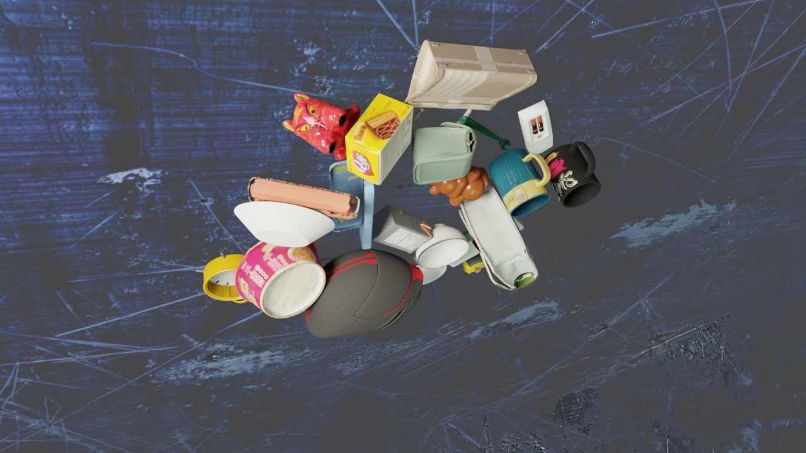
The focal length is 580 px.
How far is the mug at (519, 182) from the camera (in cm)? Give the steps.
Endpoints: (508, 150), (537, 209)
Real span ≈ 12.3 cm
Span in the image = √((537 - 508)² + (209 - 150)²) = 66 px
Depth = focal length · real span / span in the image = 580 · 12.3 / 66 = 108.1 cm
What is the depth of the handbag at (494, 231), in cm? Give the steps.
Endpoints: (477, 198), (521, 288)
Real span ≈ 20.3 cm
Span in the image = √((521 - 477)² + (288 - 198)²) = 100 px
Depth = focal length · real span / span in the image = 580 · 20.3 / 100 = 117.7 cm
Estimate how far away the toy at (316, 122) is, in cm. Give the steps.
Endpoints: (293, 95), (359, 117)
Real span ≈ 10.5 cm
Span in the image = √((359 - 293)² + (117 - 95)²) = 70 px
Depth = focal length · real span / span in the image = 580 · 10.5 / 70 = 87.0 cm
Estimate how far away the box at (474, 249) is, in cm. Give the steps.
Endpoints: (449, 266), (522, 224)
Real span ≈ 19.2 cm
Span in the image = √((522 - 449)² + (266 - 224)²) = 84 px
Depth = focal length · real span / span in the image = 580 · 19.2 / 84 = 132.6 cm
